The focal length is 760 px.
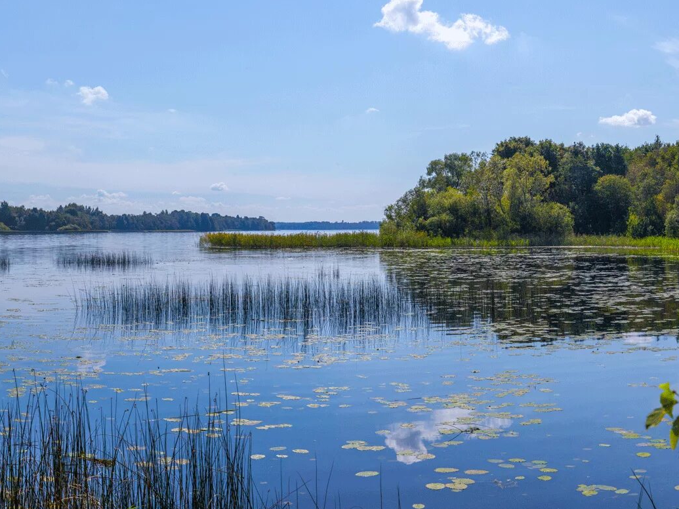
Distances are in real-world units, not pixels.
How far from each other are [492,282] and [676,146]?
62.9m

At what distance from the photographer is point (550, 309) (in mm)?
16706

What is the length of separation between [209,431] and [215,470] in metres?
0.54

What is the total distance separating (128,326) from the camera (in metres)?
14.1

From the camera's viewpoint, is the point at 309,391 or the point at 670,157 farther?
the point at 670,157

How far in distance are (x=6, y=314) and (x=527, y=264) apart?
2175 cm

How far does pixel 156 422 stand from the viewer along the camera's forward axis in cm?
621

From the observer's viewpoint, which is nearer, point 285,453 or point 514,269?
point 285,453

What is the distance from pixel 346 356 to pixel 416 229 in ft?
147

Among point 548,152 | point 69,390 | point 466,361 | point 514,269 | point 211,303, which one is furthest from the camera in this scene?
point 548,152

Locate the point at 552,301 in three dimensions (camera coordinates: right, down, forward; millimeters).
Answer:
(4947, 1095, 18146)

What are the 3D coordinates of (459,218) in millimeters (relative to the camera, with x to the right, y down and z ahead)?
(8322, -2484, 53881)

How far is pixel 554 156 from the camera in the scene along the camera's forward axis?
223 ft

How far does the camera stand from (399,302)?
57.3 feet

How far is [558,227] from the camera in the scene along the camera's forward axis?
2154 inches

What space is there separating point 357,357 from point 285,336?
6.97 feet

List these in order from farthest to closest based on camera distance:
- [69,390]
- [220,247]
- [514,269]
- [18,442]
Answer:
[220,247]
[514,269]
[69,390]
[18,442]

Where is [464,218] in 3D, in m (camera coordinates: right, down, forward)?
(8.66, -2.49, 54.03)

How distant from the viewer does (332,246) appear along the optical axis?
5481cm

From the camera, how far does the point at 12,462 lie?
5.04m

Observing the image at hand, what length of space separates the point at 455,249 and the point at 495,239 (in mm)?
6833

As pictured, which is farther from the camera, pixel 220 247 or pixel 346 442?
pixel 220 247

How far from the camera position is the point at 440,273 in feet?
86.7
